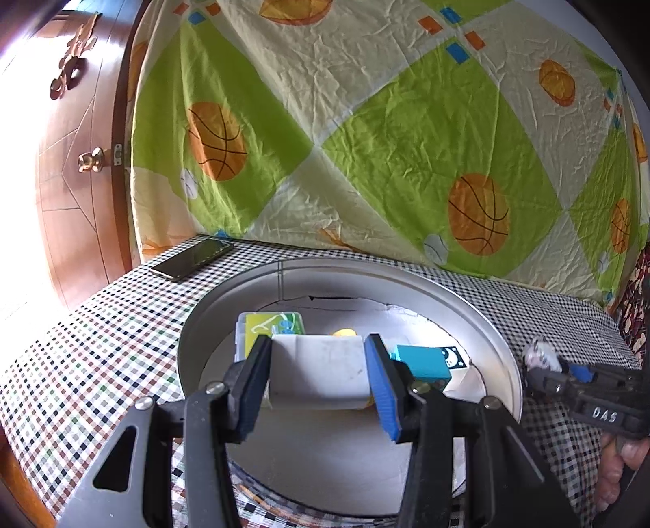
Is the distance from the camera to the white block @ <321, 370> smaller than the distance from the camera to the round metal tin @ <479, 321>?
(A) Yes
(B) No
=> A
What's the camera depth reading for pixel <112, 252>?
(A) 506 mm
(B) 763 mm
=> A
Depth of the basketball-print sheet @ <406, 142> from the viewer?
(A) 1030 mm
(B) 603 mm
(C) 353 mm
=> C
